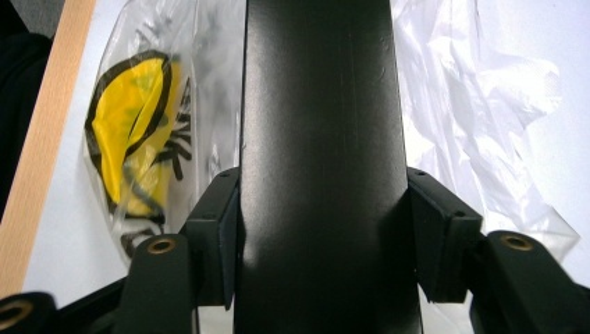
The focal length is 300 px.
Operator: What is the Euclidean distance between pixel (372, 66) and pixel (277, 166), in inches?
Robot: 1.8 in
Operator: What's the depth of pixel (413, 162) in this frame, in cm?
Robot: 21.7 cm
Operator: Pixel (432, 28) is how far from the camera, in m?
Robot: 0.243 m
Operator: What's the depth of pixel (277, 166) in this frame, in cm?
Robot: 8.6 cm
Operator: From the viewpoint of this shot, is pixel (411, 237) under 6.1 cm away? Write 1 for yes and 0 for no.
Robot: 0
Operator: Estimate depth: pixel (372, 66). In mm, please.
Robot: 96 mm
